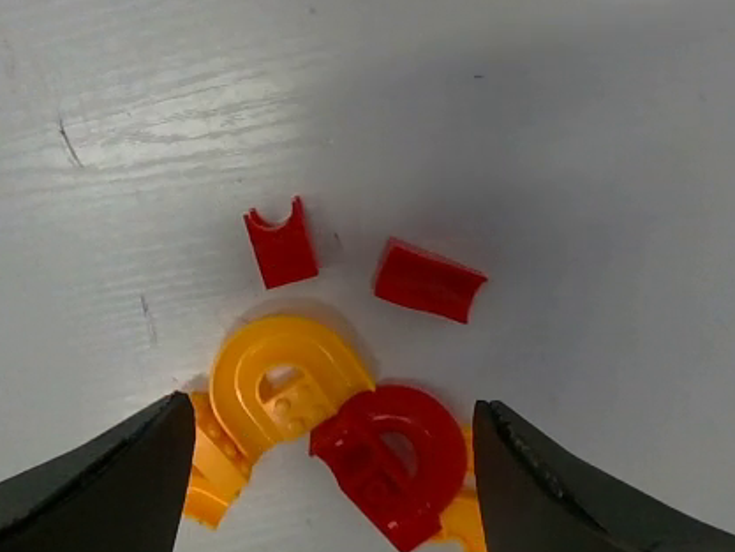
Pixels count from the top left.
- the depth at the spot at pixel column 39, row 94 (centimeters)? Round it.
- The camera is 20 cm from the spot at pixel column 39, row 94.
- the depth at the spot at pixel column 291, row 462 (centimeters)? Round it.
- The camera is 23 cm from the spot at pixel column 291, row 462.
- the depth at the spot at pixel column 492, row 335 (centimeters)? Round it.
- The camera is 22 cm from the spot at pixel column 492, row 335.
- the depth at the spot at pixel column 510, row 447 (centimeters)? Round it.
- The camera is 12 cm from the spot at pixel column 510, row 447.
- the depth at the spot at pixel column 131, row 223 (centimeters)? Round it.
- The camera is 21 cm from the spot at pixel column 131, row 223.
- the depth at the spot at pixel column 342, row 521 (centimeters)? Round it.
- The camera is 23 cm from the spot at pixel column 342, row 521.
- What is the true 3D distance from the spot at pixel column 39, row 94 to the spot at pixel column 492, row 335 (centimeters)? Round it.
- ~15 cm
